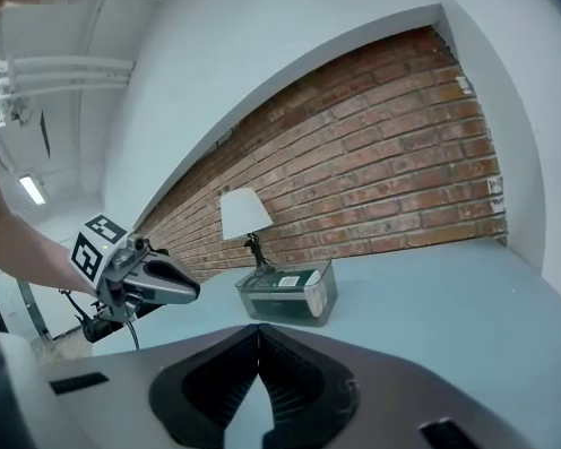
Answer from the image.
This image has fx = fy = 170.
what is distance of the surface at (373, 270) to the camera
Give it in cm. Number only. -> 44.9
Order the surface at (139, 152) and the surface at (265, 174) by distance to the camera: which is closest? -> surface at (265, 174)
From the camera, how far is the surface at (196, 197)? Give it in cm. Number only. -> 101.5
